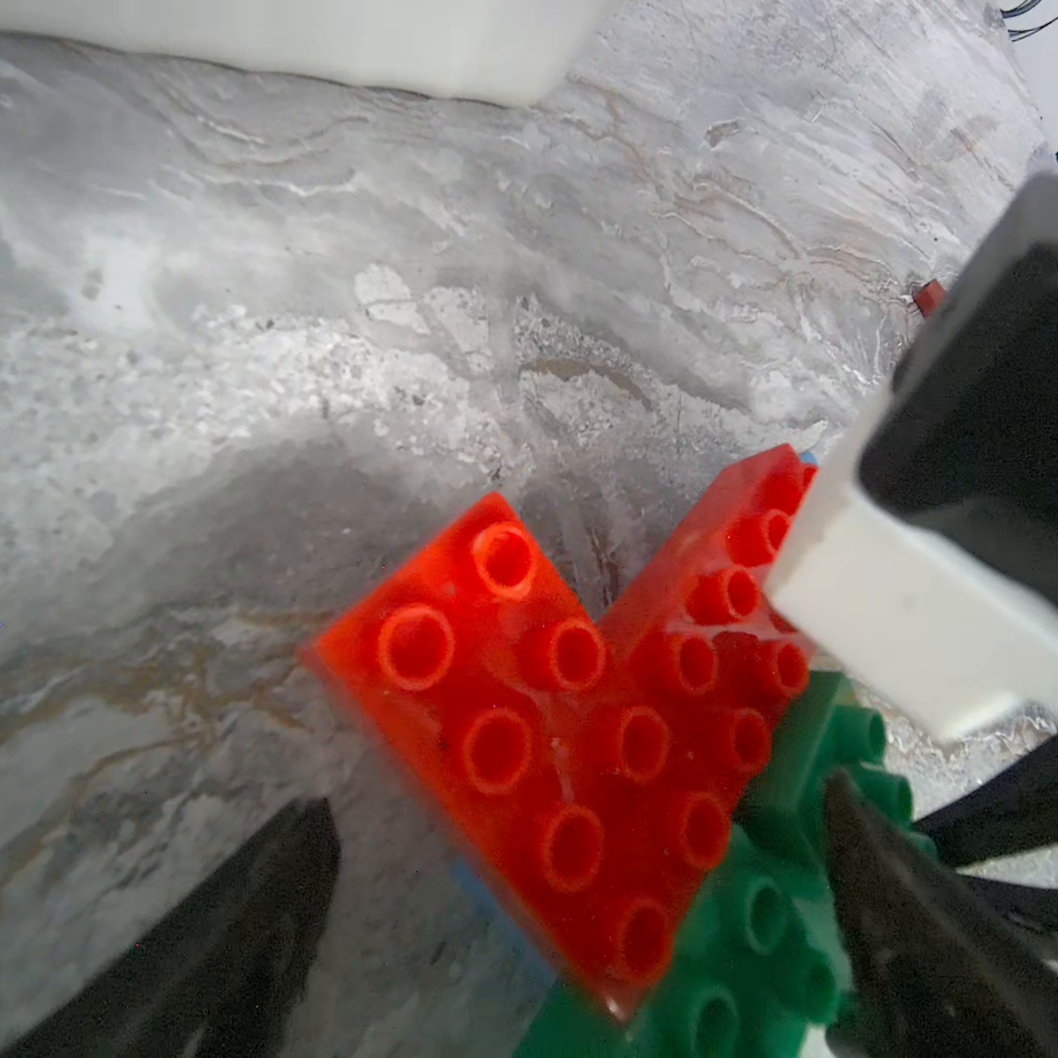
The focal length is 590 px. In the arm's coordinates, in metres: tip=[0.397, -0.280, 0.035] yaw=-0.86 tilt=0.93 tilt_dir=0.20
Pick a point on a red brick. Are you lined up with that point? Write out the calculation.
Red brick: pixel (479, 659)
Where the gripper would land, going straight down: (579, 835)
Offset right in the image ~ -0.023 m
Offset up in the image ~ 0.025 m
Image right, in the arm's axes = (cos(yaw), sin(yaw)) = (cos(-0.86), sin(-0.86)) = (0.652, -0.758)
Image up, in the arm's axes = (-sin(yaw), cos(yaw)) = (0.758, 0.652)
Move = offset right * image right + offset up * image up = -0.023 * (0.652, -0.758) + 0.025 * (0.758, 0.652) = (0.004, 0.034) m
Target = tip + move = (0.397, -0.280) + (0.004, 0.034) = (0.401, -0.246) m
Length of the move = sqrt(0.004**2 + 0.034**2) = 0.034 m
Lined up (within 0.02 m)? 0.034 >= 0.02, so no
